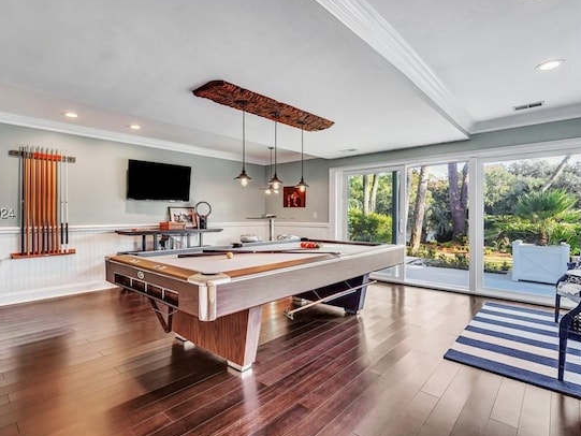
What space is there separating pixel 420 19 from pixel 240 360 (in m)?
2.68

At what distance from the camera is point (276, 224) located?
23.8 feet

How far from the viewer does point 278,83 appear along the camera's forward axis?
275cm

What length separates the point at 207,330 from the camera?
2611mm

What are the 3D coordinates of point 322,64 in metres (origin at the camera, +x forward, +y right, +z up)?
(2.44, 0.25, 1.19)

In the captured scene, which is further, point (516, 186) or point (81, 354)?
point (516, 186)

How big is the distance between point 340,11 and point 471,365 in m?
2.74

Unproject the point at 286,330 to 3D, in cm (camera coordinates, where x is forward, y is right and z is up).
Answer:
(328, -5, -117)

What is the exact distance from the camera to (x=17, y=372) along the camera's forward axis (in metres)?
2.29

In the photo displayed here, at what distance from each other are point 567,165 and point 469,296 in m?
2.11

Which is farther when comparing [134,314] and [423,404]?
[134,314]

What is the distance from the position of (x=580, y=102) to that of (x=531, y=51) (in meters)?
1.96

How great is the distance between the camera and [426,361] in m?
2.66

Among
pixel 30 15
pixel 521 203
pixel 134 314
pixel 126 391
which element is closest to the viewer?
pixel 30 15

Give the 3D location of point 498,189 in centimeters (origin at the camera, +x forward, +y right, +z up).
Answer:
(470, 300, 41)

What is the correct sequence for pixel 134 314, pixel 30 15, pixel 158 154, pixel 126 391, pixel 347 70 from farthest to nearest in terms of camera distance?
pixel 158 154 > pixel 134 314 > pixel 347 70 > pixel 126 391 > pixel 30 15

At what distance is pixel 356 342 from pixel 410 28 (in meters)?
2.61

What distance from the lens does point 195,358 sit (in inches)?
103

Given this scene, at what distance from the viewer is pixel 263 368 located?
247 centimetres

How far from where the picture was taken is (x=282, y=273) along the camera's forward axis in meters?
2.22

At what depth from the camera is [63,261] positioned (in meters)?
4.41

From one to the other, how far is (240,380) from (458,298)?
3.65m

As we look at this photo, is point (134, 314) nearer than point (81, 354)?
No
